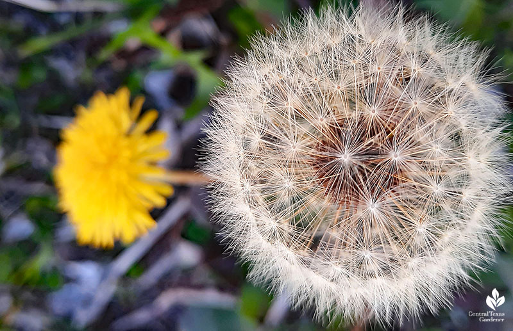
Query: Give me the range from the camera to the dandelion seed located at (360,162).
Result: 3.1 inches
Query: Give me the range from the camera to the dry twig located at (130,260).
Result: 5.3 inches
Query: Give me the range from the camera to the spot at (282,248).
Result: 3.2 inches
Query: Give me the range from the camera to the green leaf located at (59,37).
Result: 5.2 inches
Query: Give me the range from the camera to the spot at (149,196).
Result: 4.2 inches
Query: Give me the range from the camera to the yellow dandelion flower located at (111,169).
Result: 4.1 inches
Query: distance from camera to the spot at (288,181)?
Result: 3.1 inches
